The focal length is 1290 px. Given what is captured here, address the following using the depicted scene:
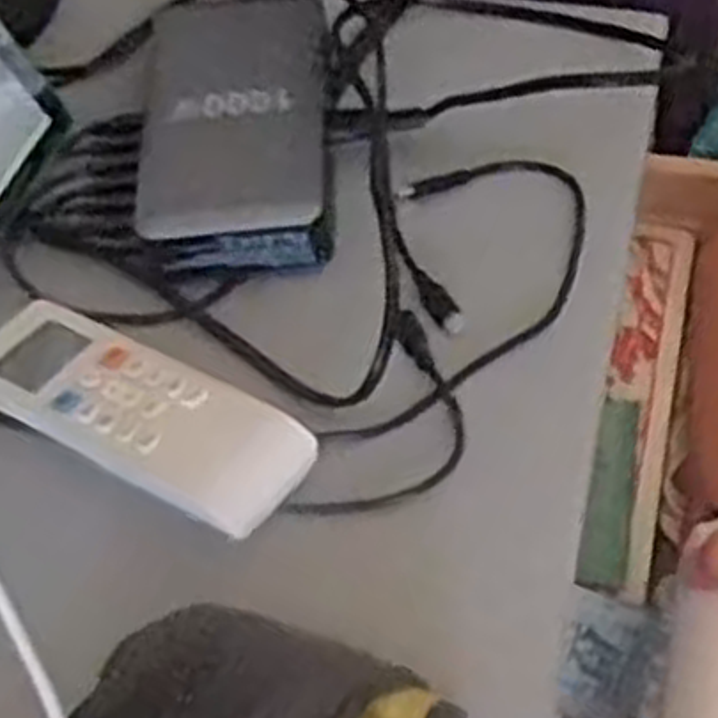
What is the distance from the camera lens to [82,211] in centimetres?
52.3

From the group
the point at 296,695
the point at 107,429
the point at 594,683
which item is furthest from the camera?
the point at 594,683

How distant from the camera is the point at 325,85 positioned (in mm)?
533

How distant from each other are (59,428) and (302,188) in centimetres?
12.6

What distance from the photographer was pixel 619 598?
0.520 m

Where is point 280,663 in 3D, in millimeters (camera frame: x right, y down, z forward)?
(-24, 95, 400)

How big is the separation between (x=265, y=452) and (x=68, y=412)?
71mm

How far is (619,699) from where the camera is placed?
1.657 ft

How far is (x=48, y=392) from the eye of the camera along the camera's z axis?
1.535 ft

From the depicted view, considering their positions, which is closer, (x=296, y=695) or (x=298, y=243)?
(x=296, y=695)

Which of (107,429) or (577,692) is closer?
(107,429)

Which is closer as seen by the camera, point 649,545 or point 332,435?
point 332,435

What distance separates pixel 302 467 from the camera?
0.445m

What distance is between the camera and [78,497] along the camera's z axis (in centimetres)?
47.1

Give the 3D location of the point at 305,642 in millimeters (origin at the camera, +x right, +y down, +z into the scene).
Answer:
(-17, 90, 406)

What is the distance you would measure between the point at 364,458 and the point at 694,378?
0.686ft

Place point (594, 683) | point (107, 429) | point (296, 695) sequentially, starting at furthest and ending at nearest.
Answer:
point (594, 683) → point (107, 429) → point (296, 695)

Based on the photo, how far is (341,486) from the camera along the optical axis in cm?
45.3

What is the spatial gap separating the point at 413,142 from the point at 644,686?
9.34 inches

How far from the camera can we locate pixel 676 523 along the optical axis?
0.568 m

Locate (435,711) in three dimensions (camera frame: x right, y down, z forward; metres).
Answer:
(0.023, 0.108, 0.389)

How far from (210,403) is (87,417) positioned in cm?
4.3

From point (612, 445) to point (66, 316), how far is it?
0.761 feet
